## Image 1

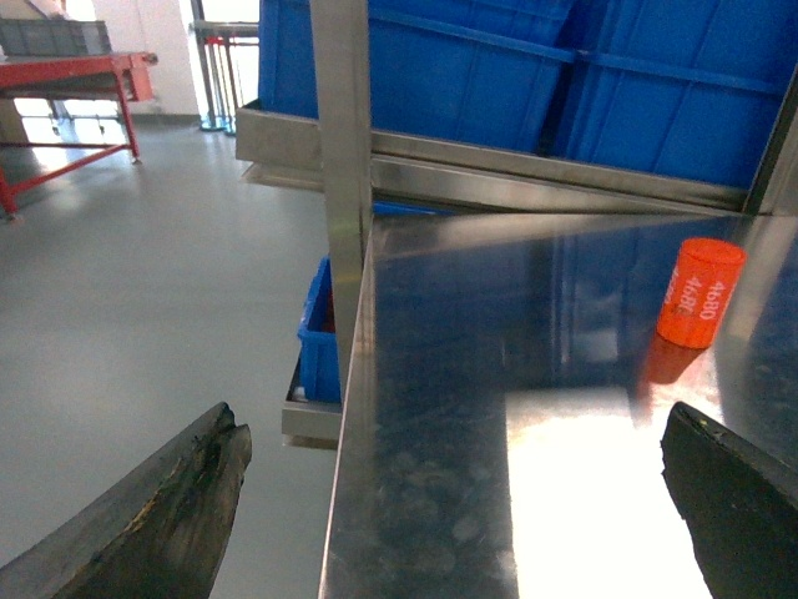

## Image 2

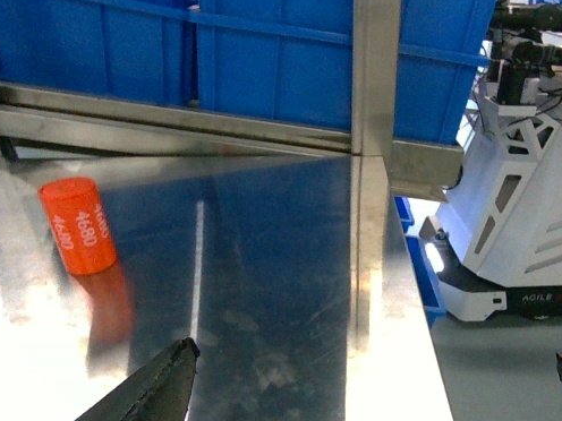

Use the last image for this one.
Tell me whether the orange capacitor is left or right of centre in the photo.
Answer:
left
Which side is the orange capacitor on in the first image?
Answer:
right
